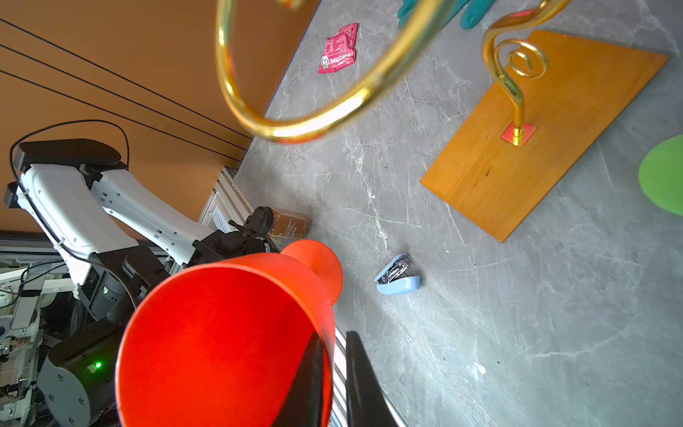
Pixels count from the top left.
1. Based on this photo, what's the distance between the point at <601, 413> and the point at <539, 304>? (Unit: cm) Digits only.
9.2
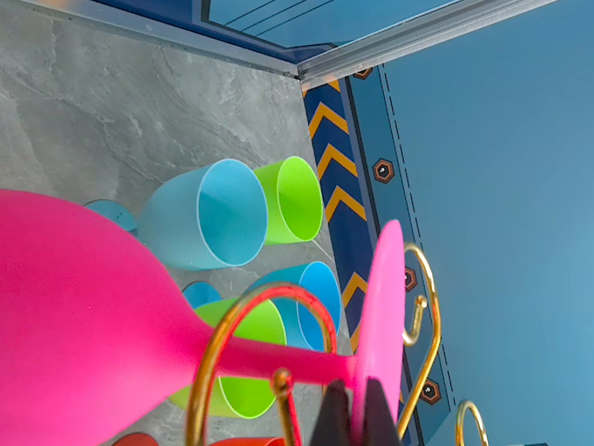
2. Based on this photo, what's the distance between the point at <58, 109> and the point at <424, 240>? (Unit: cm) Digits only.
60.3
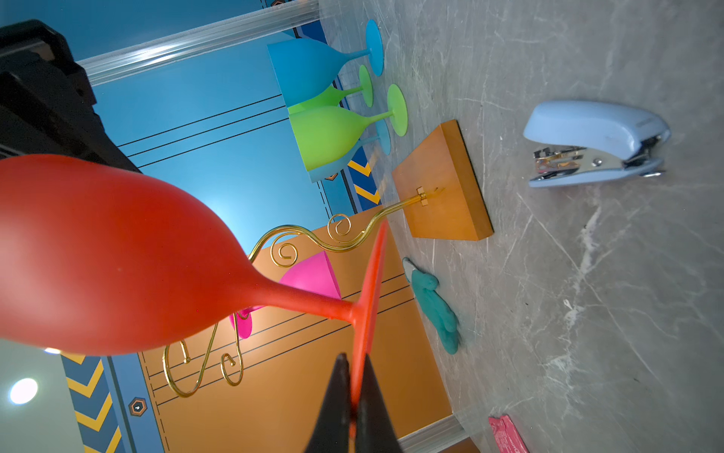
3. Based on this photo, what's the distance between the point at <507, 56> and the point at <65, 189>? (Unit: cm) Digits only.
25.6
